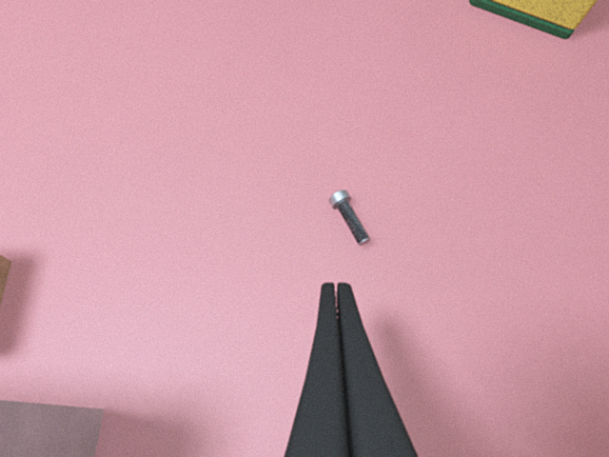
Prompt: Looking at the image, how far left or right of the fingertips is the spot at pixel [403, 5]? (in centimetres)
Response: right by 4.6

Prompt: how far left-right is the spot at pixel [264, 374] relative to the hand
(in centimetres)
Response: left by 2.4

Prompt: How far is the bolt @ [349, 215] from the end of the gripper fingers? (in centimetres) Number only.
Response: 6.3

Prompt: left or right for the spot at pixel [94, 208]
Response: left

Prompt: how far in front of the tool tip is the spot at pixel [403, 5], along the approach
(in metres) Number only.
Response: 0.182

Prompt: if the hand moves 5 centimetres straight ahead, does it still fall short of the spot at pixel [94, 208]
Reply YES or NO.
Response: YES.

